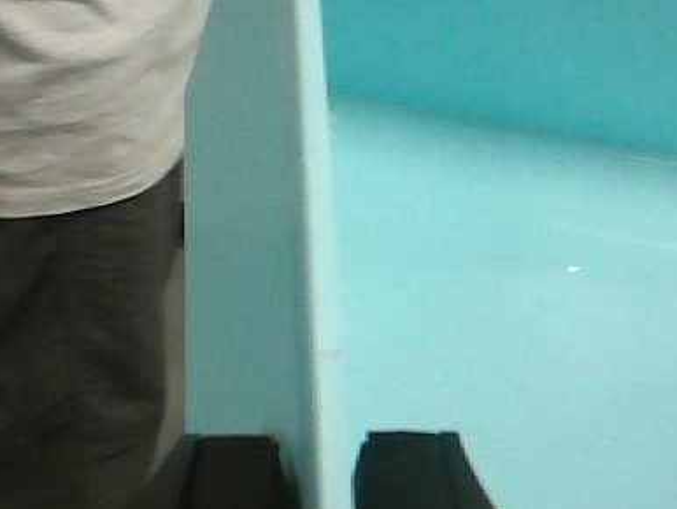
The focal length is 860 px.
shallower of the spot at [214, 313] and the pale turquoise rectangular plastic bin located at [586, 297]:
the spot at [214, 313]
camera range to the spot at [270, 446]:
10.7 cm
sensor-to-spot at [658, 387] distance:
23.6 cm
the spot at [395, 387] distance to camera:
19.7 cm
measured depth of the spot at [465, 265]:
22.0 cm
depth to the spot at [420, 278]:
21.3 cm
Distance (the spot at [465, 265], the pale turquoise rectangular plastic bin located at [586, 297]):
3.9 cm
